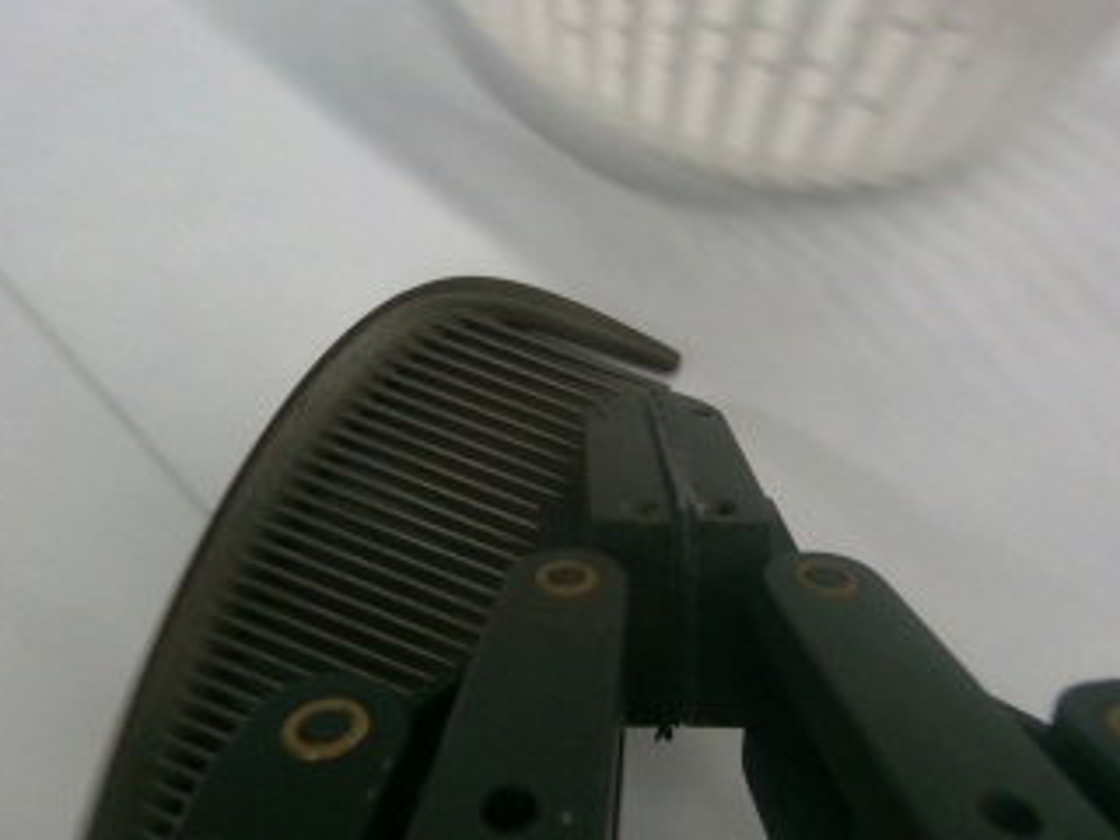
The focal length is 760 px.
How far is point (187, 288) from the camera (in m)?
0.124
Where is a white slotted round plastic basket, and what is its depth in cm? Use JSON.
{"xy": [792, 96], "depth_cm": 10.3}
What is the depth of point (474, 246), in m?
0.125
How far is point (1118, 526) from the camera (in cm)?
10.8
